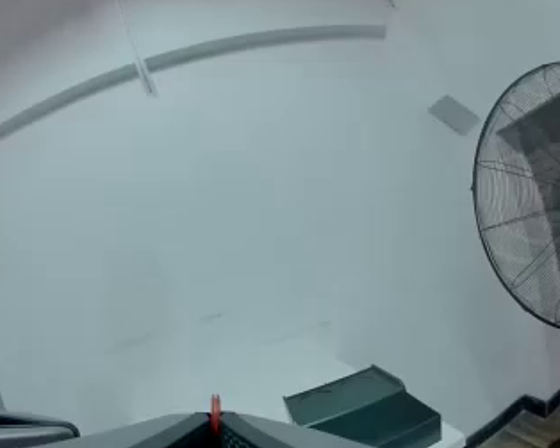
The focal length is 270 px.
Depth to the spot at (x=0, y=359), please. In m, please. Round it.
0.64 m
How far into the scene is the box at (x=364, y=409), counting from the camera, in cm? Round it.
46 cm
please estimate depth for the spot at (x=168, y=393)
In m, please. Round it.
0.77 m
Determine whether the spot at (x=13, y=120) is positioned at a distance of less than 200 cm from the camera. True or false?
True
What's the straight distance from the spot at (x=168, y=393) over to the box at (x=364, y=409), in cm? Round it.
69 cm
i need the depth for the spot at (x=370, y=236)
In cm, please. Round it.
108 cm
